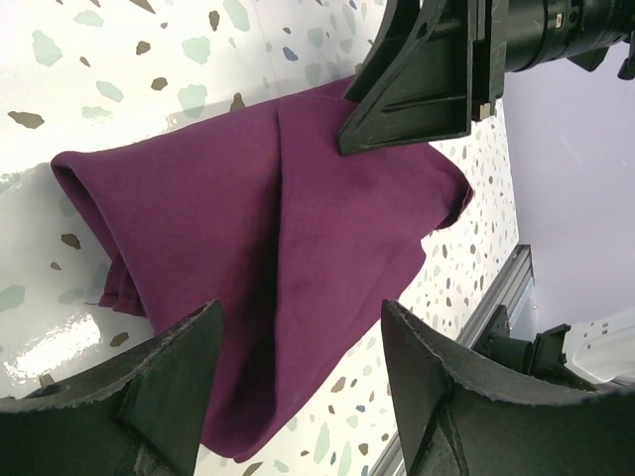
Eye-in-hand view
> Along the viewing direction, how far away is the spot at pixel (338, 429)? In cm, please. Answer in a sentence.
In this image, the depth of the spot at pixel (338, 429) is roughly 35.5 centimetres.
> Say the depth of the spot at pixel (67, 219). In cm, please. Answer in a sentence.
The range from the camera to the spot at pixel (67, 219) is 19.1 centimetres.
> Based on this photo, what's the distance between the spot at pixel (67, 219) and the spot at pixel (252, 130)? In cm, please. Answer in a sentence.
The Euclidean distance from the spot at pixel (67, 219) to the spot at pixel (252, 130) measures 10.6 centimetres.
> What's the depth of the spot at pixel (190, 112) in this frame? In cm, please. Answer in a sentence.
The spot at pixel (190, 112) appears at a camera distance of 23.9 centimetres.
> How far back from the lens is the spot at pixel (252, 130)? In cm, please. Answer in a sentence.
The camera sees the spot at pixel (252, 130) at a depth of 22.0 centimetres.
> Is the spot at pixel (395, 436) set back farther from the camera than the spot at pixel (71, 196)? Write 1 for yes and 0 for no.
1
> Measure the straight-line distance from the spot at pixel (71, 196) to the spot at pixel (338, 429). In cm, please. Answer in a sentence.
Taking depth into account, the spot at pixel (71, 196) and the spot at pixel (338, 429) are 29.3 centimetres apart.
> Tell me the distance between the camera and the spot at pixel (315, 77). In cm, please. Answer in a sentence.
The distance from the camera to the spot at pixel (315, 77) is 32.2 centimetres.
